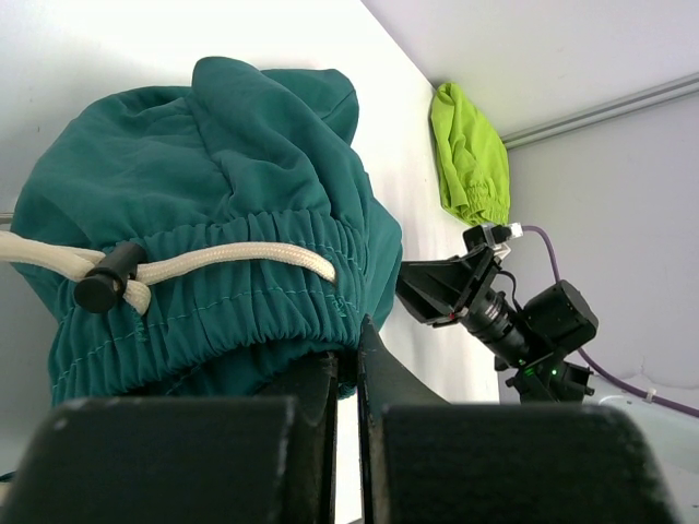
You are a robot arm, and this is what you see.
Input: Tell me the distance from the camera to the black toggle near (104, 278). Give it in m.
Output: 0.099
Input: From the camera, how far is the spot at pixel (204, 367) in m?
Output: 0.112
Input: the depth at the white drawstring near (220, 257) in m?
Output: 0.114
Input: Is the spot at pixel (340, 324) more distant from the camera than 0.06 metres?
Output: yes
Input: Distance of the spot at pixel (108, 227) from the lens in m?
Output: 0.126
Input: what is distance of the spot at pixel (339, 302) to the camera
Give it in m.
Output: 0.118
